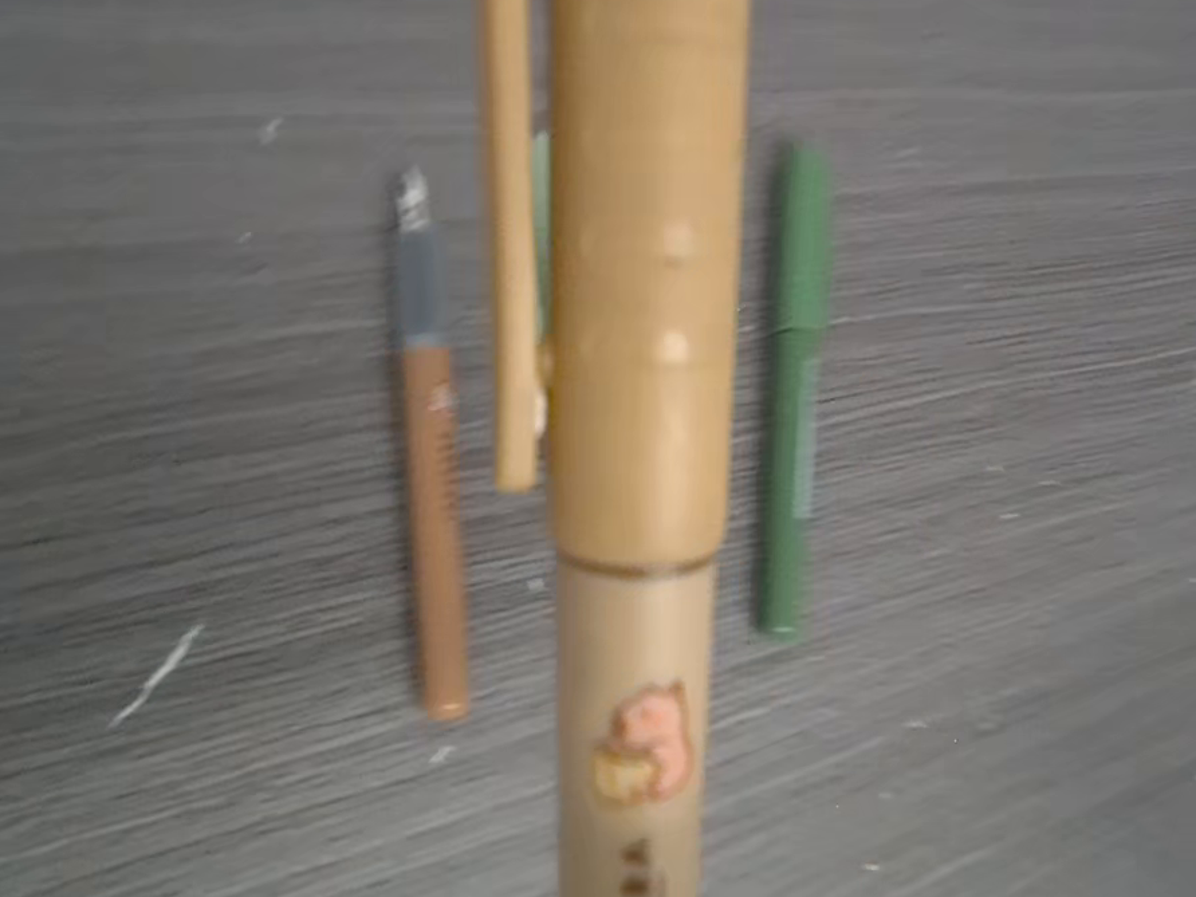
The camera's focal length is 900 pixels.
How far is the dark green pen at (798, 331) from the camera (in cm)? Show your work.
Actual size ≈ 13.5 cm
Opposite edges: (785, 634), (806, 148)
Size in pixels = √((806 − 785)² + (634 − 148)²) = 486 px
Distance from the camera = focal length × actual size / size in pixels = 900 × 13.5 / 486 = 25.0 cm
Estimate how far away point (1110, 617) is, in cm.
28.3
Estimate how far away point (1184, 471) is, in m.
0.311
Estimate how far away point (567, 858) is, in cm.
6.7
